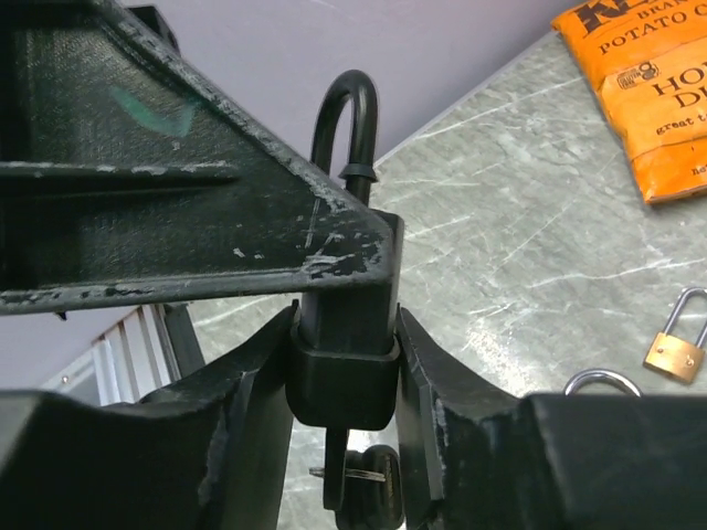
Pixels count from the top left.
A string stretched from the point at 219,207 to the point at 268,81 would measure 37.4 centimetres.
A string stretched from the point at 513,64 to the point at 326,219 would measure 50.9 centimetres.
A string stretched from the point at 447,279 to the point at 558,86 would measure 25.2 centimetres.
